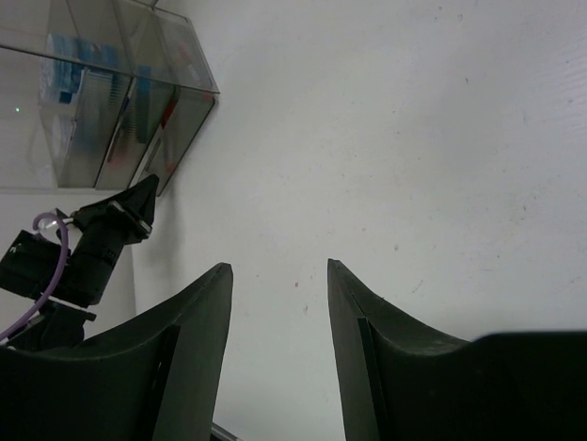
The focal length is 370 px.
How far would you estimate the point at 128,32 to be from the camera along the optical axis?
0.454 m

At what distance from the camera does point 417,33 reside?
0.890ft

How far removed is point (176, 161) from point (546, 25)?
18.89 inches

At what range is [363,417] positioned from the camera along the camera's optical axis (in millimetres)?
79

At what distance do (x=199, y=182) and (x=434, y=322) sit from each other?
379 millimetres

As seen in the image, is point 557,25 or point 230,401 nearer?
point 557,25

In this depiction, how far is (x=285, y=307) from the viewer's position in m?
0.397

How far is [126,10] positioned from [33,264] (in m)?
0.337

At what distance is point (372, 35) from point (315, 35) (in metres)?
0.070

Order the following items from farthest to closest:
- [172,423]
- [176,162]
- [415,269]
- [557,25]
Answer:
[176,162]
[415,269]
[557,25]
[172,423]

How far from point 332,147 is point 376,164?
0.053 metres

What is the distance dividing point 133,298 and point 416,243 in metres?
0.706

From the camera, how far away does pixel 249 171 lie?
439mm

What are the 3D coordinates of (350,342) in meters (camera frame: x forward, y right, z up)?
(0.093, 0.014, -0.031)

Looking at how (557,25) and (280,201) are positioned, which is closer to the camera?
(557,25)

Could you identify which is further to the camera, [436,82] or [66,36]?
[66,36]

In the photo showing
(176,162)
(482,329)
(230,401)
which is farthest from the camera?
(176,162)

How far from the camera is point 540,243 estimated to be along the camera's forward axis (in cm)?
21.6

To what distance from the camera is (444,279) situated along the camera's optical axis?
0.858 feet

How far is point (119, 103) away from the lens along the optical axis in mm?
445

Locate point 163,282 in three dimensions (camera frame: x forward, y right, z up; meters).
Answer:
(0.651, -0.229, -0.108)

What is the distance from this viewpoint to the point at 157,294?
0.672 metres

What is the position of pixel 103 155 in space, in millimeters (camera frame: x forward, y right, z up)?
(501, -259, 89)
